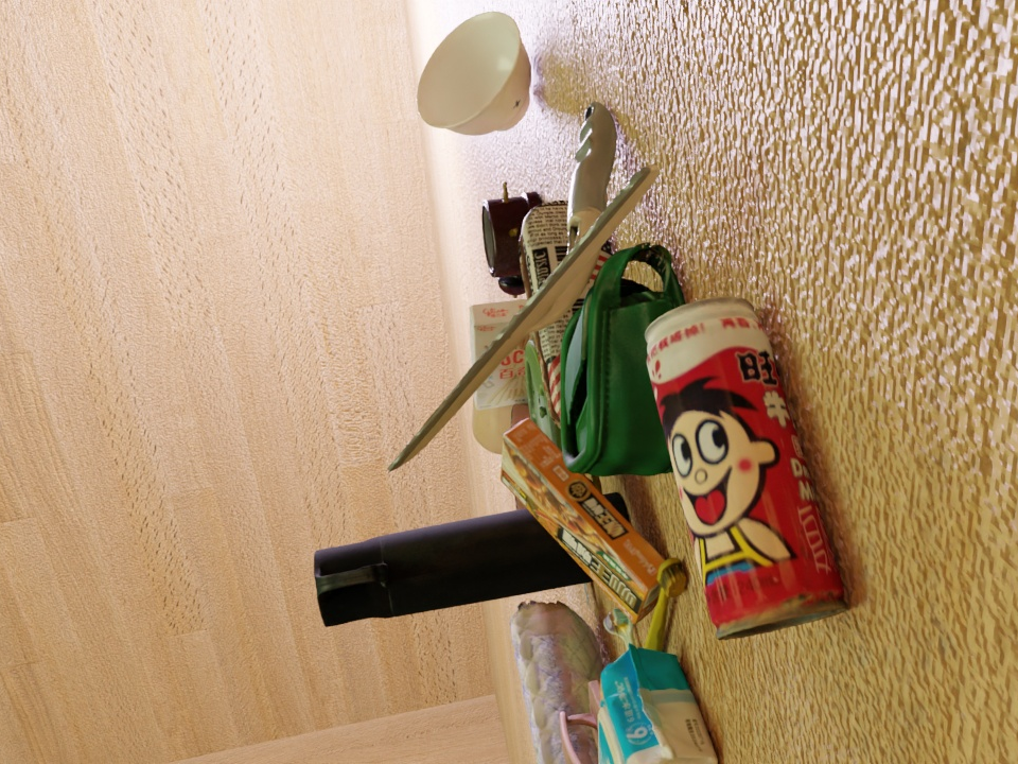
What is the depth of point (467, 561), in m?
0.720
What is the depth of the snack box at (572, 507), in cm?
70.2
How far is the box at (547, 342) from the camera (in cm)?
66.2
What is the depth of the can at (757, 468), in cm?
40.1
